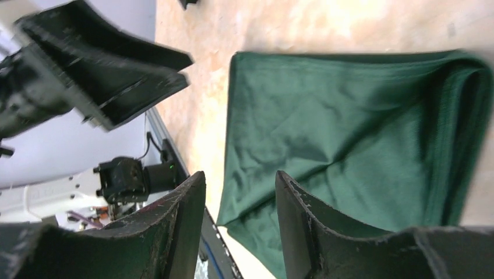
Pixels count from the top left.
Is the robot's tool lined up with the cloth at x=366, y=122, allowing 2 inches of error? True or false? false
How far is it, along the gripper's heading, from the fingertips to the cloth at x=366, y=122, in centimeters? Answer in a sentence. The remaining forward travel before the fingers are even with the cloth at x=366, y=122 is 3.6 centimeters.
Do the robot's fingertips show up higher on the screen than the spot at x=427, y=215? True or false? True.
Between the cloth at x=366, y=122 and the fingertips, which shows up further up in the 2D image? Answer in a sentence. In the 2D image, the cloth at x=366, y=122 appears further up.
